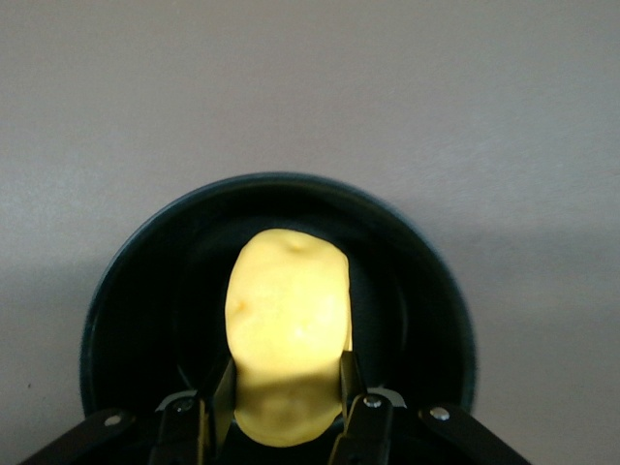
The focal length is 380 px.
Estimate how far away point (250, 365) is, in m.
0.143
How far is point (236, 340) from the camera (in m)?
0.144
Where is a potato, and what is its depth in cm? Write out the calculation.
Position in the image: (287, 297)
Edges: (283, 229), (294, 444)
Apparent size = √((294 - 283)² + (444 - 229)²) = 215 px
Actual size ≈ 8.9 cm
Depth = focal length · actual size / apparent size = 380 · 8.9 / 215 = 15.7 cm
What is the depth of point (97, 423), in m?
0.104
